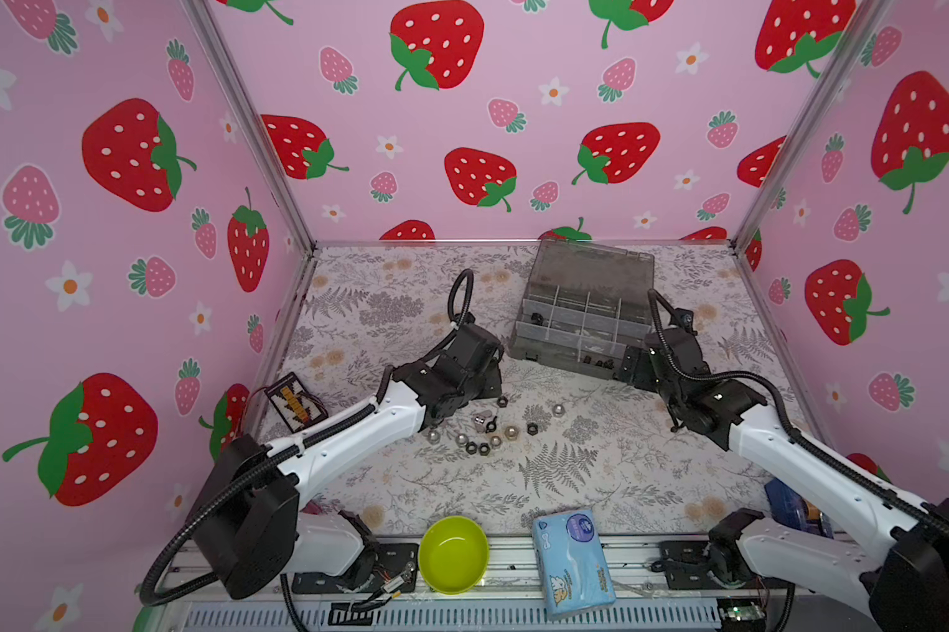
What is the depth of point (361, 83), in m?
0.942
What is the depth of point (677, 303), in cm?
111.0
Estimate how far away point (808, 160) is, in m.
1.012
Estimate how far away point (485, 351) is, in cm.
65.5
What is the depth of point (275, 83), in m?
0.924
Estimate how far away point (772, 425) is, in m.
0.541
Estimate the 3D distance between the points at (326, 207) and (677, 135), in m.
0.880
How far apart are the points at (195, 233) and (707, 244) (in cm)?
120.6
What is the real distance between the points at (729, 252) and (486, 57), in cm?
81.7
